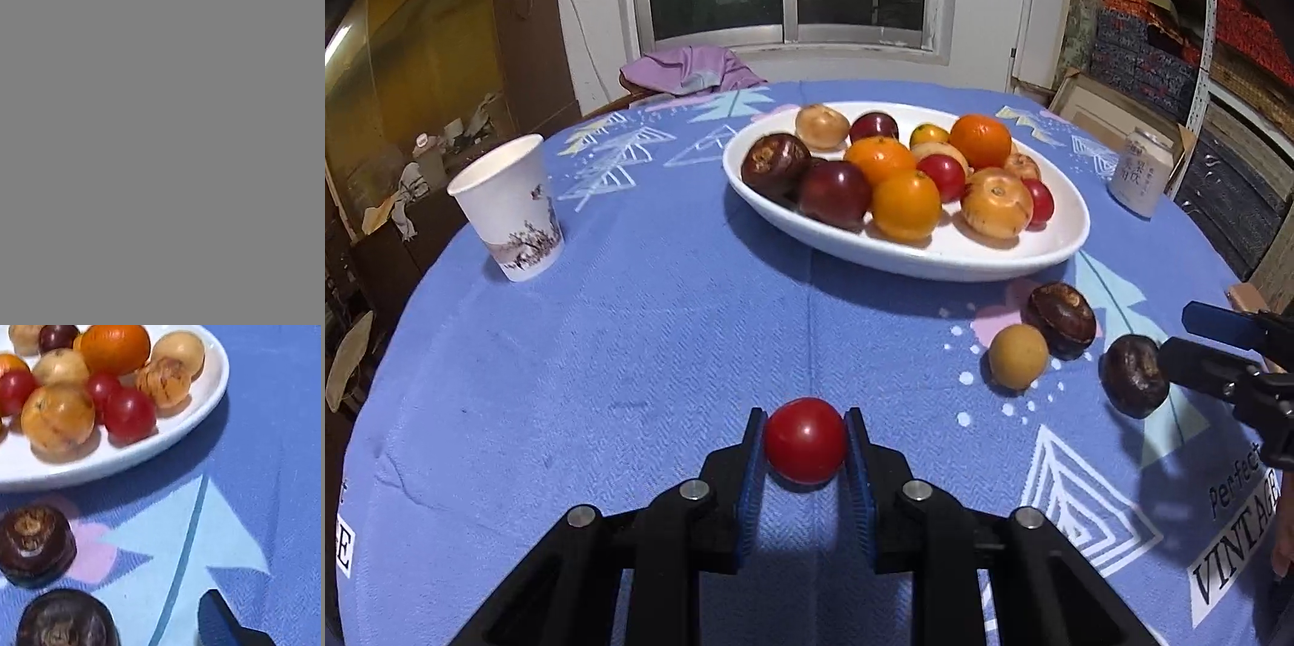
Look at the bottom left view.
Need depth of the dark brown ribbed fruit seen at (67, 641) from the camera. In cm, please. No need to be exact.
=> Roughly 13 cm.
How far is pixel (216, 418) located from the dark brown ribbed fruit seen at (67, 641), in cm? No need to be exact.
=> Roughly 18 cm.
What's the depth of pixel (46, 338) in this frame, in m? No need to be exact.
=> Roughly 0.28 m.
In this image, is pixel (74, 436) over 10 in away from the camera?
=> No.
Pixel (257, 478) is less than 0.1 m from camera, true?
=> No.
